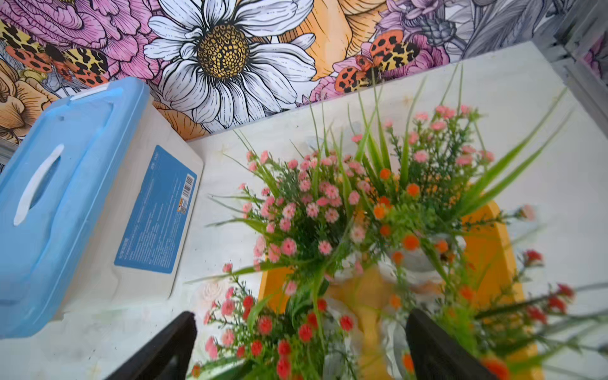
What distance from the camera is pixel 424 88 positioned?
1.258ft

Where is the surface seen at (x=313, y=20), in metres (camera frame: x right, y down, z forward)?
(0.024, -0.270, 0.347)

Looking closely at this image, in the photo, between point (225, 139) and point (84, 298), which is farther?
point (225, 139)

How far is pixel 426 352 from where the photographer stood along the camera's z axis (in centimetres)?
7.9

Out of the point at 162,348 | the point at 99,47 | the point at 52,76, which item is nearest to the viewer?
the point at 162,348

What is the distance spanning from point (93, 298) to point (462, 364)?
14.51 inches

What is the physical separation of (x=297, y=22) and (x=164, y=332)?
1.368 feet

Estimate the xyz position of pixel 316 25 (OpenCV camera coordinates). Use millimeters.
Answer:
(29, -267, 353)

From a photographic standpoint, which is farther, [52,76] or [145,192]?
[52,76]

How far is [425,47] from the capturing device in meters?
0.389

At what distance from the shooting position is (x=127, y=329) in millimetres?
372

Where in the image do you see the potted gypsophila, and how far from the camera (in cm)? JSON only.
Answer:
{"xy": [306, 211], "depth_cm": 18.1}

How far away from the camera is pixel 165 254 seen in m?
0.363

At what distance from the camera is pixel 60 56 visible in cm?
38.1

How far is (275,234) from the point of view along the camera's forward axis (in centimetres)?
17.9

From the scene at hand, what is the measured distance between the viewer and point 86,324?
0.405m

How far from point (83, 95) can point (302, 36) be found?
15.09 inches

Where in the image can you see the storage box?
[490,237]

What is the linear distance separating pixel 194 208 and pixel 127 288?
0.173m
